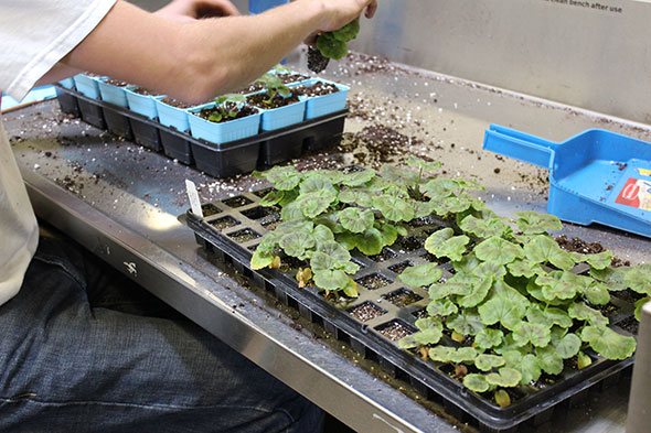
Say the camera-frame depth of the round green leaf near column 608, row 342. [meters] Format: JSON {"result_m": 1.27}
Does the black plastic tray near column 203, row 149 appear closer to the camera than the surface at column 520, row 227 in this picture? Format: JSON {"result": false}
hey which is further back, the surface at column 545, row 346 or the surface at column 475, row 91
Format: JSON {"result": "surface at column 475, row 91"}
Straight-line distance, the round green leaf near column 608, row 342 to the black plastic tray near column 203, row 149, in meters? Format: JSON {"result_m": 0.84}
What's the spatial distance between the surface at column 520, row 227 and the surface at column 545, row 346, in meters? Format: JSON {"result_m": 0.27}
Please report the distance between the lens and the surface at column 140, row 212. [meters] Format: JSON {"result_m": 1.75}
